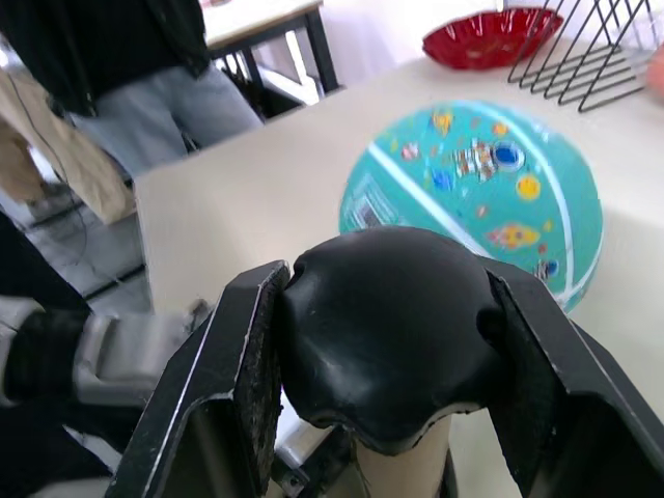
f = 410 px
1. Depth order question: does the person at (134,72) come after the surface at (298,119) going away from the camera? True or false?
True.
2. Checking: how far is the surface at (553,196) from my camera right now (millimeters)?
About 202 mm.
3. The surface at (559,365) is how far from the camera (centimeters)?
About 5.9 cm.
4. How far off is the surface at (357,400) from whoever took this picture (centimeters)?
About 6.3 cm.
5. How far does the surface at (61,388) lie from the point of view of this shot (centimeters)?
About 26.0 cm.
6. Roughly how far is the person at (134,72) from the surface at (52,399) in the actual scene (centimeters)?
About 87.7 cm.
